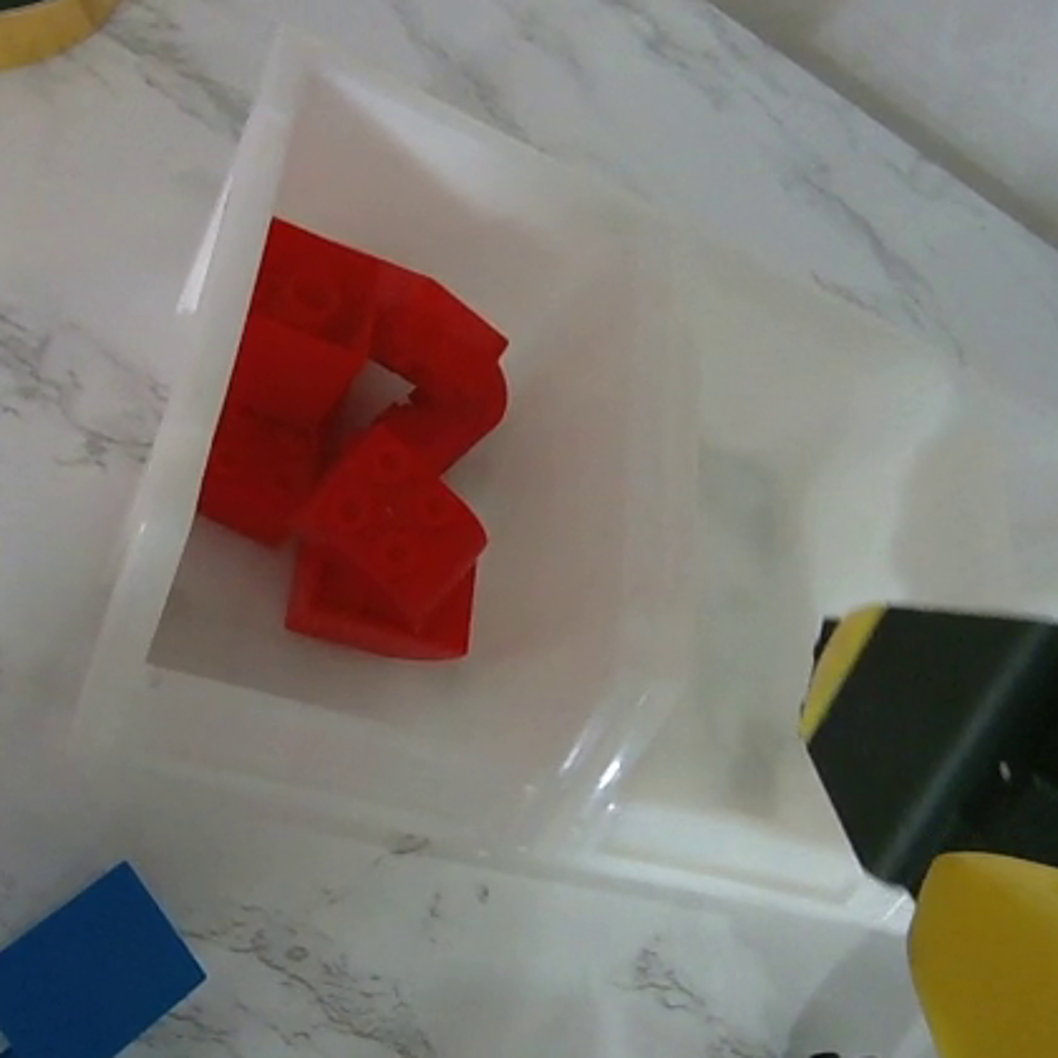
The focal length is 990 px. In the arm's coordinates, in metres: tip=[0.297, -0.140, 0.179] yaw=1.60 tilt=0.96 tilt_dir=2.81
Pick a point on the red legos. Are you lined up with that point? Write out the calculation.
Red legos: at (374, 487)
Spot straight below the gripper: (129, 928)
Offset right in the picture: about 0.044 m
Offset up in the picture: about 0.105 m
Picture right, in the arm's axes = (cos(yaw), sin(yaw)) = (cos(1.60), sin(1.60)) = (-0.029, 1.000)
Picture up, in the arm's axes = (-sin(yaw), cos(yaw)) = (-1.000, -0.029)
Move = offset right * picture right + offset up * picture up = 0.044 * (-0.029, 1.000) + 0.105 * (-1.000, -0.029) = (-0.106, 0.041) m
Target = tip + move = (0.297, -0.140) + (-0.106, 0.041) = (0.191, -0.099) m
Length of the move = sqrt((-0.106)^2 + 0.041^2) = 0.114 m
Lined up (within 0.02 m)? 0.114 >= 0.02, so no
